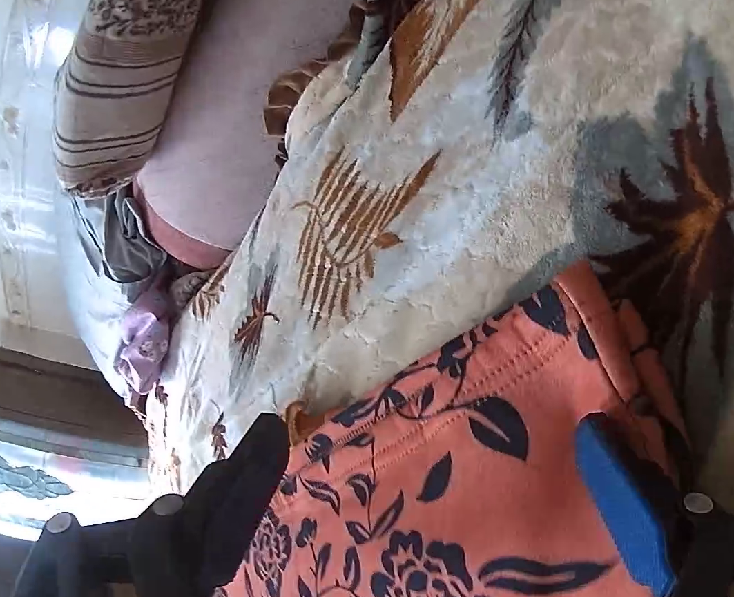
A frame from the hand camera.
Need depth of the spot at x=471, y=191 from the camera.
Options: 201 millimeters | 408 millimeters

201 millimeters

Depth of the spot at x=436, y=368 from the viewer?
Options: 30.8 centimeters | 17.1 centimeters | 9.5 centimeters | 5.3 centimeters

17.1 centimeters

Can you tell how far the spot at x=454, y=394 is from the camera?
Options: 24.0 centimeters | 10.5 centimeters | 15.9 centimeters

15.9 centimeters

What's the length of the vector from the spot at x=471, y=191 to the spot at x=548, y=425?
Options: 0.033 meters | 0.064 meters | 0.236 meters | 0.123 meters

0.123 meters

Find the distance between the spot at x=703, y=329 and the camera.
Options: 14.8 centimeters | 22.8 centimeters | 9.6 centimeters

9.6 centimeters

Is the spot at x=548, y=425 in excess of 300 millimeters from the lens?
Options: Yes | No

No

